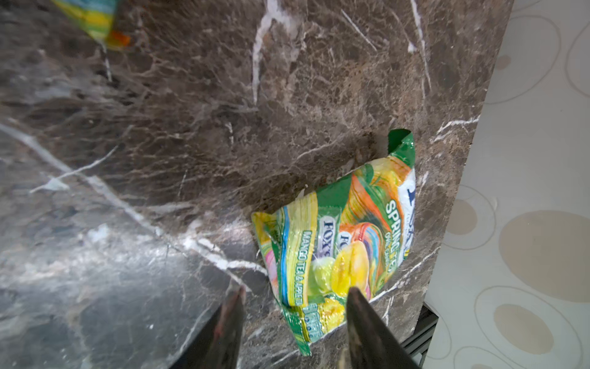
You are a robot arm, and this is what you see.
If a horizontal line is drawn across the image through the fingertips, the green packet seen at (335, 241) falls above it.
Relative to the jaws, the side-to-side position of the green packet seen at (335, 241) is 3 cm right.
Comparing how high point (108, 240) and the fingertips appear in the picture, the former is higher.
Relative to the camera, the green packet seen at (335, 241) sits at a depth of 13 cm.
